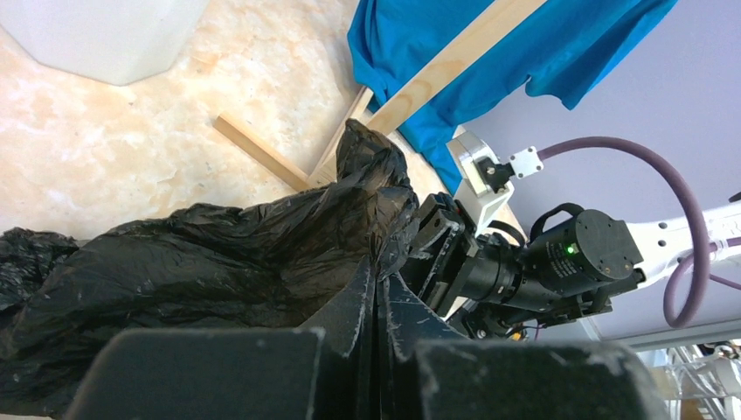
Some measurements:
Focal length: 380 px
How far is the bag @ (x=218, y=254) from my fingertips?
9.7 centimeters away.
